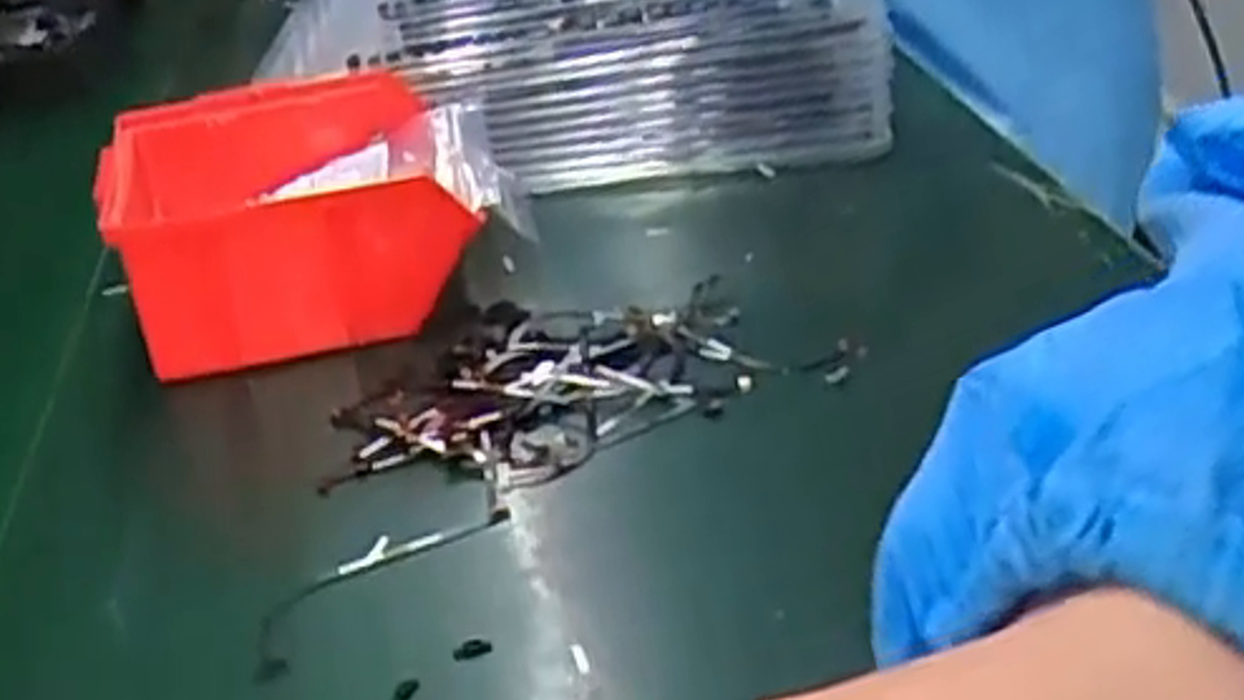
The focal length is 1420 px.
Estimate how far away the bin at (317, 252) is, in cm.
56.6
